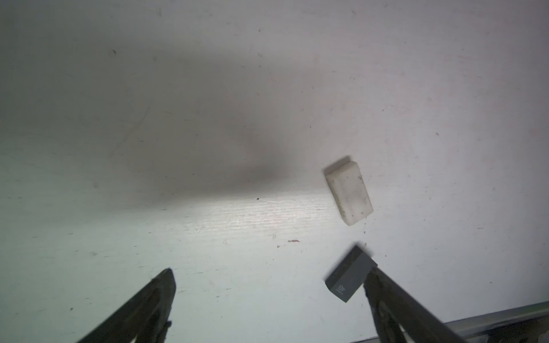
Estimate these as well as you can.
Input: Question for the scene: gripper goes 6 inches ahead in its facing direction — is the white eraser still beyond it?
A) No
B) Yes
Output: A
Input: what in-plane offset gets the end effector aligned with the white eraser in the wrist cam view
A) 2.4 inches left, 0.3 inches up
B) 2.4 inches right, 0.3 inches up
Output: B
